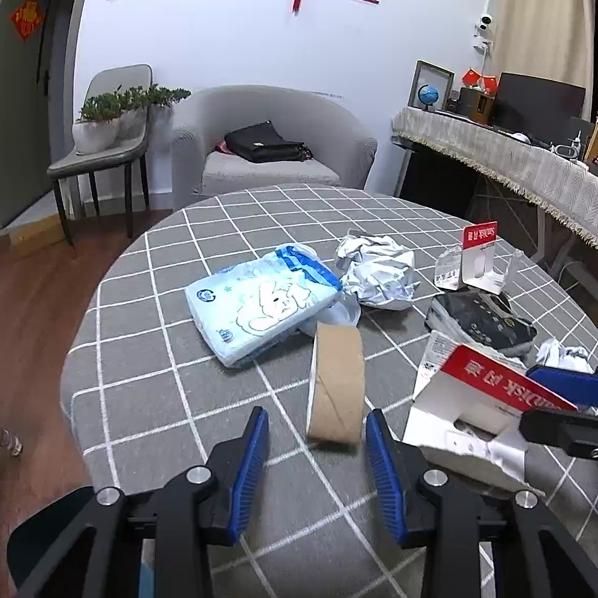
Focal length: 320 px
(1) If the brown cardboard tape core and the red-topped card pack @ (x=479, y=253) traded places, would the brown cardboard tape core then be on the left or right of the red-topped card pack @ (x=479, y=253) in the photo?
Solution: right
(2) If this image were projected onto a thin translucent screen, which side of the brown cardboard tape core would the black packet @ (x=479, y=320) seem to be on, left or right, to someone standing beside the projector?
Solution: right
